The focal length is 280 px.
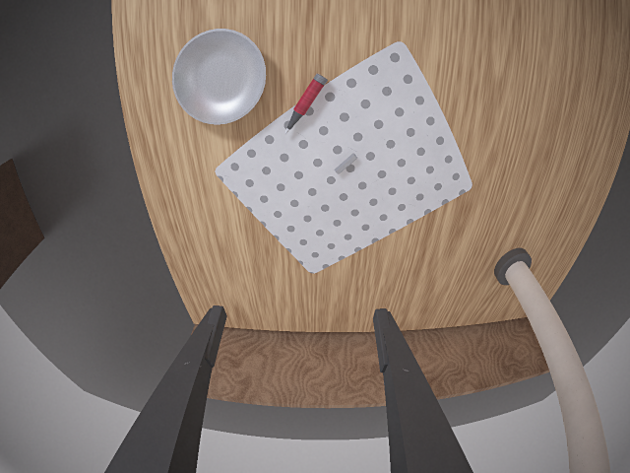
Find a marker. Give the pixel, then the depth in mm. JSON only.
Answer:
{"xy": [306, 100], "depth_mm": 312}

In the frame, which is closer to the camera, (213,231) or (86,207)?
(213,231)

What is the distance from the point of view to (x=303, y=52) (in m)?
0.291

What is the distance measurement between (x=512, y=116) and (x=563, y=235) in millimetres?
334

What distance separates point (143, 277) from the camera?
139.3 centimetres

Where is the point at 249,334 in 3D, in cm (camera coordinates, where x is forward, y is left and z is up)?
(63.3, 15.9, -23.8)

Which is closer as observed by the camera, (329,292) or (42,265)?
(329,292)

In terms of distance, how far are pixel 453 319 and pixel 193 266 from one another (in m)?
0.597

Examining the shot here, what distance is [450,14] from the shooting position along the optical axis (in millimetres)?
245

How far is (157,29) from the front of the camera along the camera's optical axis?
0.843 feet

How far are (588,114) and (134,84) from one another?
75.2 centimetres

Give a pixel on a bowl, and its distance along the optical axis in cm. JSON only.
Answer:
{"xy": [219, 76], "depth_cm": 30.3}

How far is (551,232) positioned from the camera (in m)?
0.438

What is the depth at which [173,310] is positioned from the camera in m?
1.560

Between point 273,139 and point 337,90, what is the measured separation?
109mm

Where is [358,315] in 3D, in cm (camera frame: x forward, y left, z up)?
(57.7, -9.5, -17.1)

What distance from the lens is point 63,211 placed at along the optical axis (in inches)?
44.30

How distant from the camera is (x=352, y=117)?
0.340 meters

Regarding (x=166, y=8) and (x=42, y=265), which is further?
(x=42, y=265)
